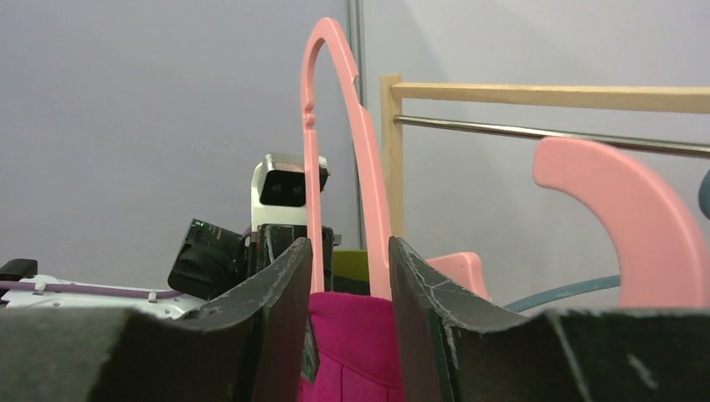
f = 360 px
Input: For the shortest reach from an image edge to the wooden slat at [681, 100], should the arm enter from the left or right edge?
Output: Right
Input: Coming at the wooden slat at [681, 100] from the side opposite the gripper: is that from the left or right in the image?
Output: Right
